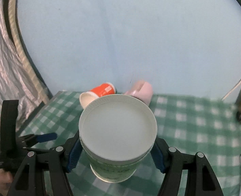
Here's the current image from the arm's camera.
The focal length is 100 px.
### How much is the distance from the green leaf-print paper cup near (118,136) to the point at (113,22)?
A: 20.0 cm B: 30.8 cm
B

### distance from the point at (168,42) to the point at (169,56)?
A: 2.2 cm B: 4.0 cm C: 1.2 cm D: 0.6 cm
B

### Give the depth of the point at (168,42) relative to the camera.
A: 24.3 cm B: 41.6 cm C: 71.1 cm
A

